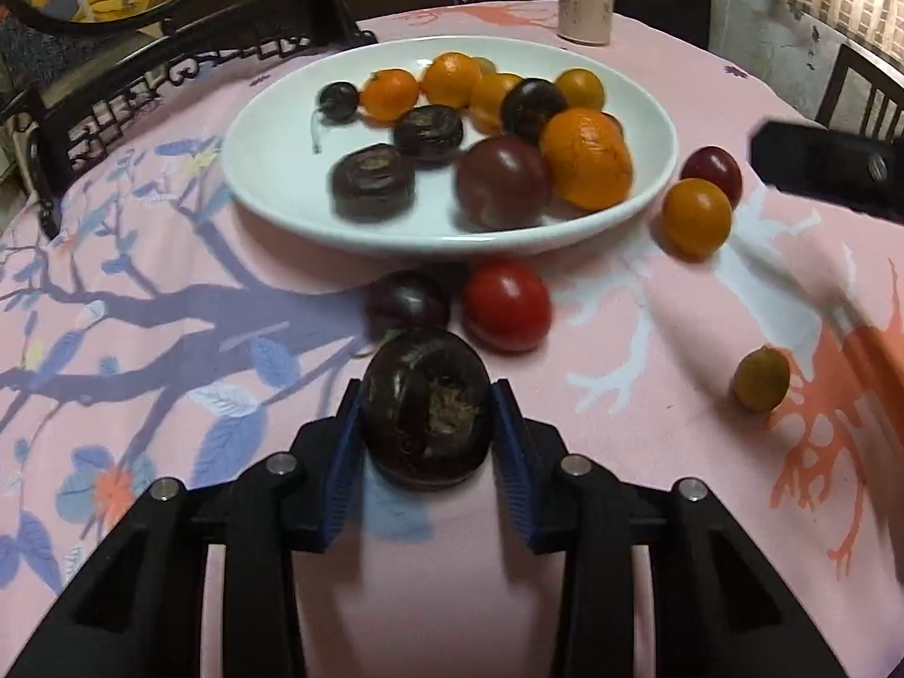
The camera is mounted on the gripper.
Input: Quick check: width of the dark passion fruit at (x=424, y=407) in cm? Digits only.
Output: 3.5
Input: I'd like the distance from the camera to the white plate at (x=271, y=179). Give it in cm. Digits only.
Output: 19.3
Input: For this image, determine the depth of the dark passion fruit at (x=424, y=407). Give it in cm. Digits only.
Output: 10.2
